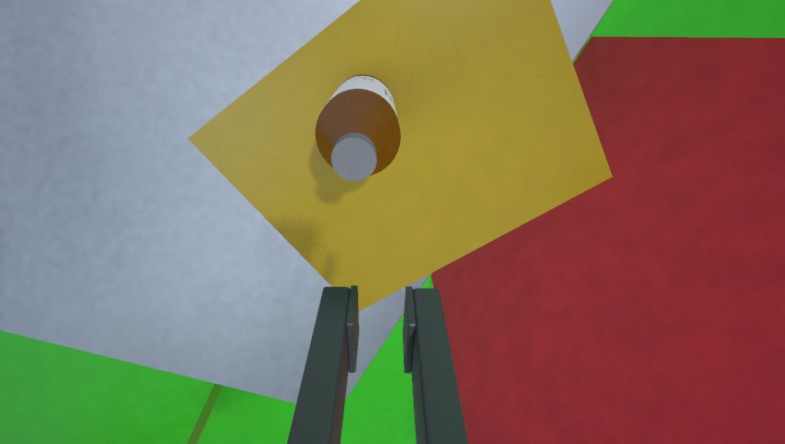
Which is closer to the manipulator's fingertips, the bottle or the surface at x=193, y=174? the bottle
is the surface at x=316, y=93 left of the jaws yep
In this picture, how far from the camera is the surface at x=357, y=226 in centimetres? roughly 47 centimeters
Is the surface at x=316, y=93 beyond where the jaws end up after a 70 centimeters advance along their pointing direction? nope
left or right for the surface at x=357, y=226 left
